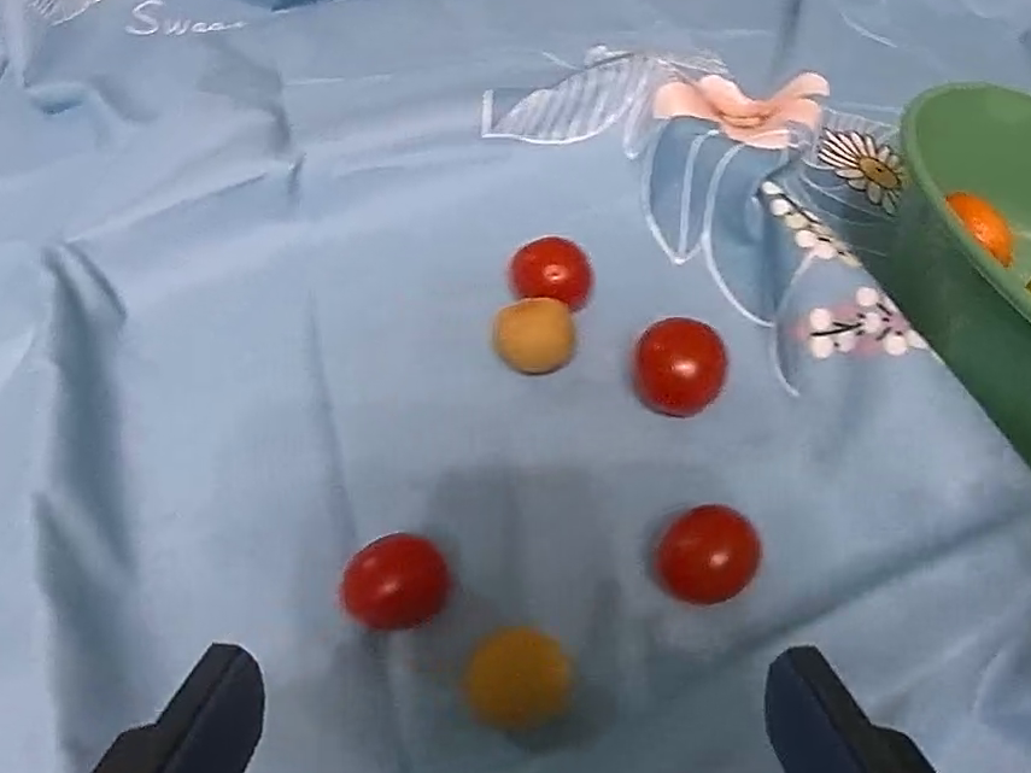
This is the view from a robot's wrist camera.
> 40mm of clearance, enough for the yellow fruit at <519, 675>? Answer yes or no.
Yes.
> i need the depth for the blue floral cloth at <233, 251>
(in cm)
28.0cm.
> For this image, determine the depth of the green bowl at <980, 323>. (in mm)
187mm.
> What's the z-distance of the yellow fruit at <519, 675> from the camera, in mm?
174mm.
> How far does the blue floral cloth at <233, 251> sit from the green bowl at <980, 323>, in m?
0.276m.
